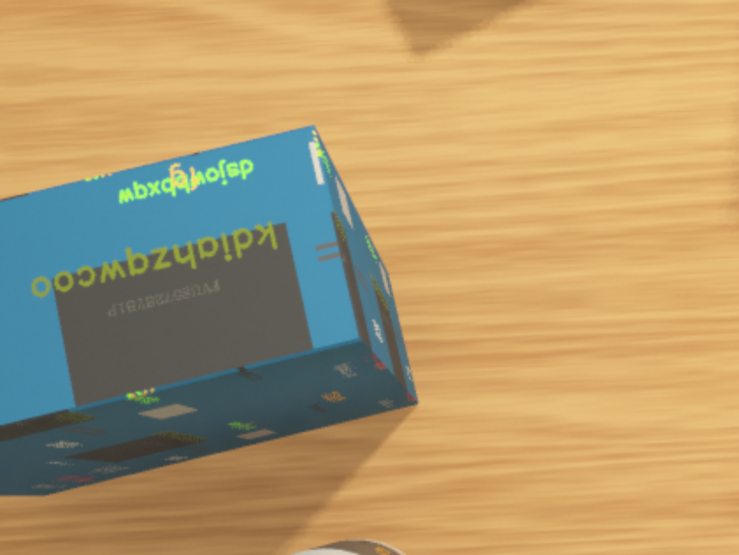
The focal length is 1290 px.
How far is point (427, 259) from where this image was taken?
536mm

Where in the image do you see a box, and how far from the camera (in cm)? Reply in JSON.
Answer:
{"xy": [60, 332], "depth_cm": 32.1}

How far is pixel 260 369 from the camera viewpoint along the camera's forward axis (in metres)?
0.32

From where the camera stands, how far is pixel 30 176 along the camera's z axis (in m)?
0.56

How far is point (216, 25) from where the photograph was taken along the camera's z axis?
0.56 metres

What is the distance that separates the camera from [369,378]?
0.40 m

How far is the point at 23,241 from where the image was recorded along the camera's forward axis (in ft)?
1.07

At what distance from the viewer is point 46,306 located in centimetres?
32.3
